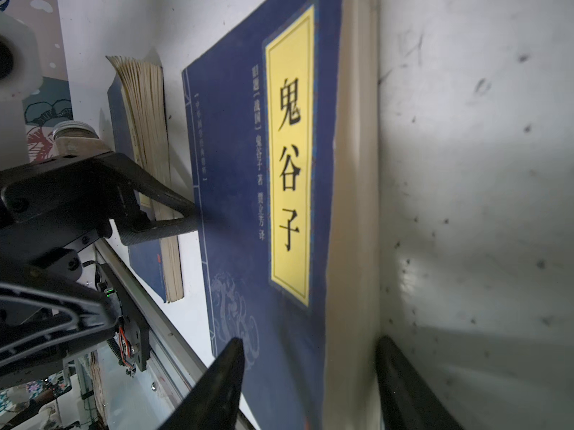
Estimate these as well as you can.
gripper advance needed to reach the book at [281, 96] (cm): 4.0
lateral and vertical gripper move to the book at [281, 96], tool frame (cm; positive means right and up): (-1.0, 8.3)
